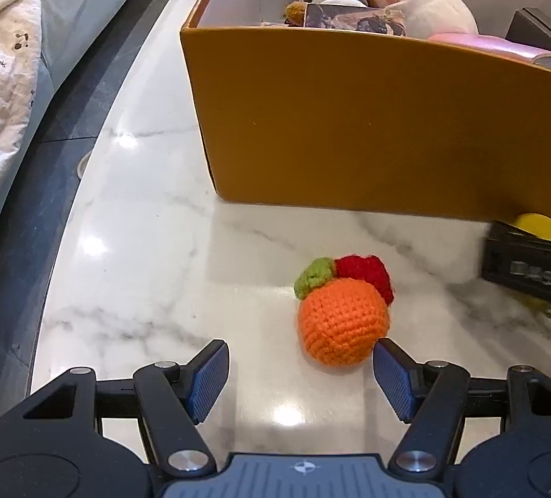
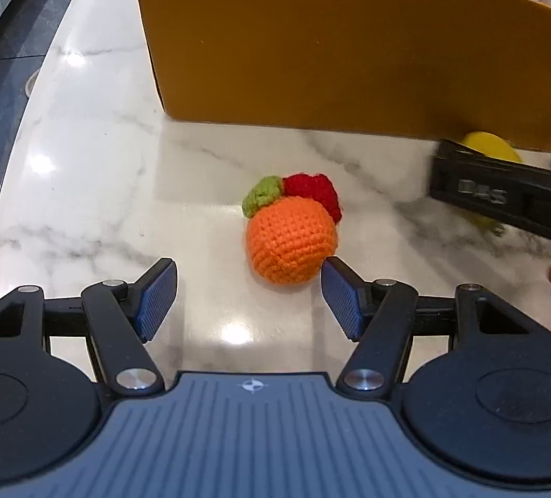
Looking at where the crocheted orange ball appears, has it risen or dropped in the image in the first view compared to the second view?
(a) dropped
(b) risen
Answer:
a
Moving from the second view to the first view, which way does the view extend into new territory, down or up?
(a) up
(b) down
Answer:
a
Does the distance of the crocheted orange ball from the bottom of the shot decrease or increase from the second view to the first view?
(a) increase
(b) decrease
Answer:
b
